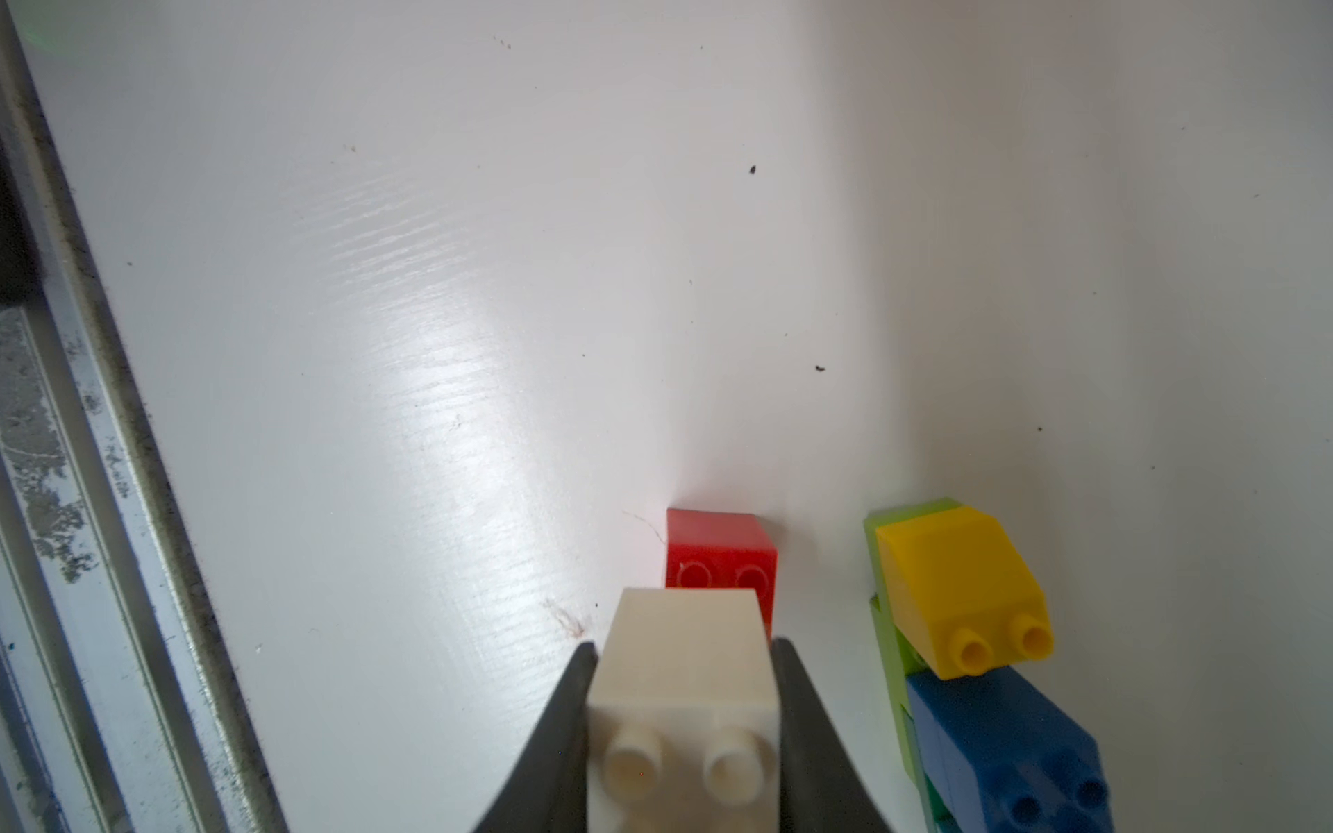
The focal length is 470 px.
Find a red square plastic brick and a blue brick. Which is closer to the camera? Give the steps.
Red square plastic brick: at (719, 548), depth ≈ 14.1 cm
Blue brick: at (1011, 761), depth ≈ 11.5 cm
Comparison: 11.5 < 14.1
Closer to the camera: blue brick
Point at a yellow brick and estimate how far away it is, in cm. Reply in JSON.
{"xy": [965, 591], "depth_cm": 12.9}
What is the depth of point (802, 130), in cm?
16.5
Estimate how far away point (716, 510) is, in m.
0.168
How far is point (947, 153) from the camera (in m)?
0.168
